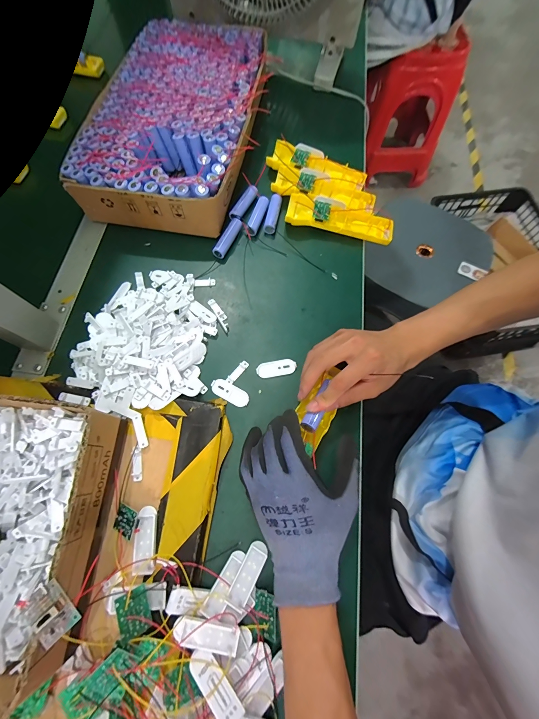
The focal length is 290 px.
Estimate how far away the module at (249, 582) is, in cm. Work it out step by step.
Endpoints: (263, 542), (232, 611)
Real span ≈ 7.4 cm
Span in pixels = √((263 - 232)² + (611 - 542)²) = 76 px
Depth = focal length × real span / span in pixels = 290 × 7.4 / 76 = 28.2 cm
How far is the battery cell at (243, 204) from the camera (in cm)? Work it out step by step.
Endpoints: (254, 186), (231, 218)
Real span ≈ 6.3 cm
Span in pixels = √((254 - 231)² + (218 - 186)²) = 39 px
Depth = focal length × real span / span in pixels = 290 × 6.3 / 39 = 46.8 cm
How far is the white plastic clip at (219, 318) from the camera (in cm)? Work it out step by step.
Endpoints: (208, 300), (228, 332)
Real span ≈ 5.1 cm
Span in pixels = √((228 - 208)² + (332 - 300)²) = 38 px
Depth = focal length × real span / span in pixels = 290 × 5.1 / 38 = 38.9 cm
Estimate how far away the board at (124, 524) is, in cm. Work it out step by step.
Endpoints: (120, 503), (129, 540)
Real span ≈ 3.8 cm
Span in pixels = √((129 - 120)² + (540 - 503)²) = 38 px
Depth = focal length × real span / span in pixels = 290 × 3.8 / 38 = 29.0 cm
